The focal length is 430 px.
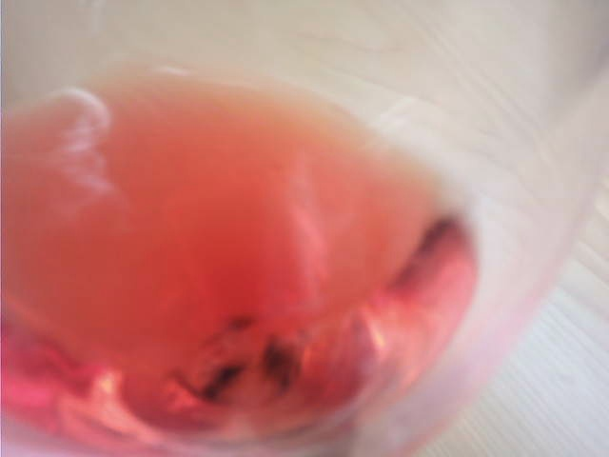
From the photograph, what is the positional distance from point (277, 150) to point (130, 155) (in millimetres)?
86

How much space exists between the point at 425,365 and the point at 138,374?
4.98 inches

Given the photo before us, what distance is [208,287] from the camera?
0.21m

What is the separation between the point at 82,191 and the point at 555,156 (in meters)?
0.27

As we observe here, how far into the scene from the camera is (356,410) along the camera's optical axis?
0.18 m

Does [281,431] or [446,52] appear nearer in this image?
[281,431]

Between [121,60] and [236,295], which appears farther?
[121,60]

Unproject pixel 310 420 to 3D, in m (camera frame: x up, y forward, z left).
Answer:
(-0.080, 0.180, 0.000)

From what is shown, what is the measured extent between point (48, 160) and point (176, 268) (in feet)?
0.34

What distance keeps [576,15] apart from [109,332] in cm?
36.1

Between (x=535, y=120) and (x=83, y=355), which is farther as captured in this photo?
(x=535, y=120)

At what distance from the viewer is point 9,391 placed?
17.8 cm

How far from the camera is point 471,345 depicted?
7.90 inches

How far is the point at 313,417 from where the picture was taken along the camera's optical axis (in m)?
0.18

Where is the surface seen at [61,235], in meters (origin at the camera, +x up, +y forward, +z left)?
(-0.004, 0.228, 0.130)

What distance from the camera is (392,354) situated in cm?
19.7

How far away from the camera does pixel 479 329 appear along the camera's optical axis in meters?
0.20

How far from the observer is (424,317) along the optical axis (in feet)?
0.68

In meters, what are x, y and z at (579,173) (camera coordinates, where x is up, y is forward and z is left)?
(0.030, 0.244, -0.151)

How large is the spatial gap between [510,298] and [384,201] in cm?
8.0

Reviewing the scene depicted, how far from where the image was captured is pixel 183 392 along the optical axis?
0.603 feet
